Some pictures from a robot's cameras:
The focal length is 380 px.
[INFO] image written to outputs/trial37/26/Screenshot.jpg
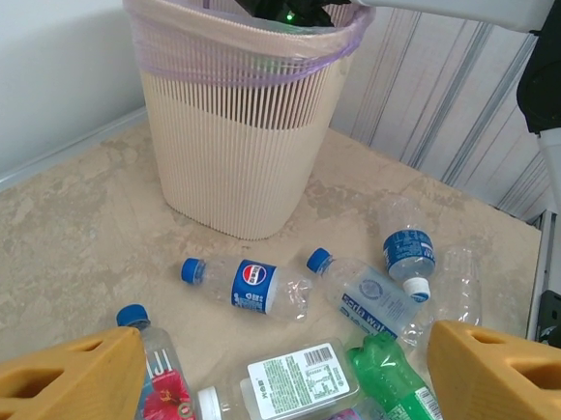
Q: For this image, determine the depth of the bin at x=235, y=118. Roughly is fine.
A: 39 cm
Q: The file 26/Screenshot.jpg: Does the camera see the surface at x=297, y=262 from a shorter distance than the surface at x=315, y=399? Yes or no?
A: no
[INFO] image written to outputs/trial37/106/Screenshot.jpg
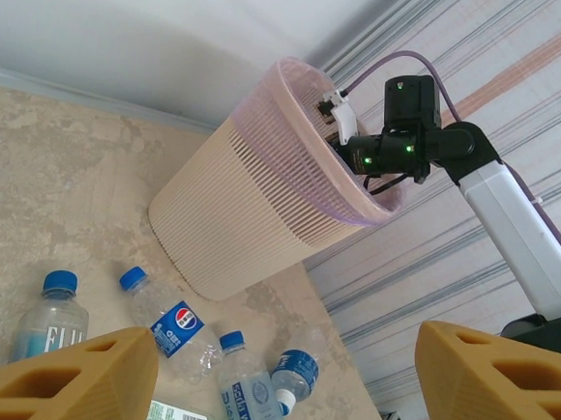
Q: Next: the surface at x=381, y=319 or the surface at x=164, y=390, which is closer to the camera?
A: the surface at x=164, y=390
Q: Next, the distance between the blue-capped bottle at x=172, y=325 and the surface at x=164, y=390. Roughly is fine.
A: 8 cm
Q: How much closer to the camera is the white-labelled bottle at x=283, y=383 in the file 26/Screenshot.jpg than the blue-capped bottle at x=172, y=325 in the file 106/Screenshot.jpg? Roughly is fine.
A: 7 cm
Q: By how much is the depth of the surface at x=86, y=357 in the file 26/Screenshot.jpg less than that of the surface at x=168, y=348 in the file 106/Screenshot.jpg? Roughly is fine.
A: 37 cm
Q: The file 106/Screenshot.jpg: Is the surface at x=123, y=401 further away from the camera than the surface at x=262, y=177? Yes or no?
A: no
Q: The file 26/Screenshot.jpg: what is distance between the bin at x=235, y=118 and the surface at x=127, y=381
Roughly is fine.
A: 33 cm
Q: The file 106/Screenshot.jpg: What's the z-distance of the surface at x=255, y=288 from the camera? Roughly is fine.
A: 68 cm
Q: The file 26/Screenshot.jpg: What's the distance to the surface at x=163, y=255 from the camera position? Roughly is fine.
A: 50 cm
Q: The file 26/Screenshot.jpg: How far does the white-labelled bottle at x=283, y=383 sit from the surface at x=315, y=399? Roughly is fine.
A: 3 cm
